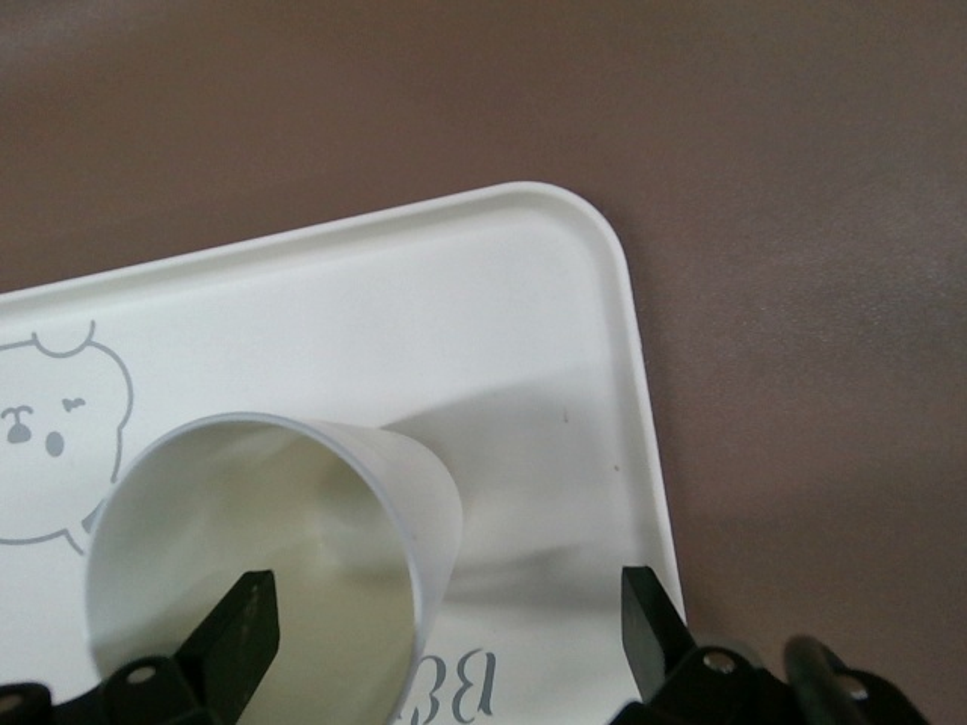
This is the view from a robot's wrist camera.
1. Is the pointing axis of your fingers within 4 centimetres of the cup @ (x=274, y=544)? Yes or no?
no
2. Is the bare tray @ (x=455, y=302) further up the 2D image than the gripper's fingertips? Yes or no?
yes
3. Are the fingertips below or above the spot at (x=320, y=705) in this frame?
above
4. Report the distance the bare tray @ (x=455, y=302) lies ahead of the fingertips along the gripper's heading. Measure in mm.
42 millimetres
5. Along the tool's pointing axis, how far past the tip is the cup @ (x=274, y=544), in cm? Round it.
2 centimetres
